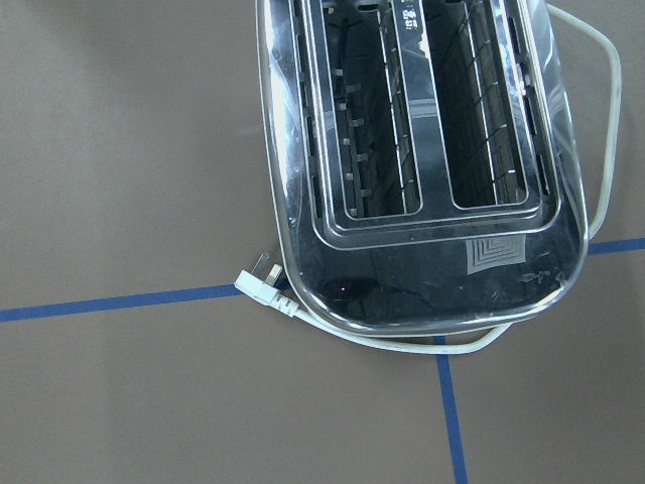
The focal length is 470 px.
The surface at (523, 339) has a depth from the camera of 39.7 cm.
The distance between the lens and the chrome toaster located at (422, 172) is 22.8 cm.
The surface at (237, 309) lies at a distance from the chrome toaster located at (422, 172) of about 22.7 cm.
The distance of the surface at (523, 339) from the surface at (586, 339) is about 5.4 cm.
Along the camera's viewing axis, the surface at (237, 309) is 39.8 cm out.
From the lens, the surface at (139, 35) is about 44.1 cm away.
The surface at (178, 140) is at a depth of 42.4 cm.
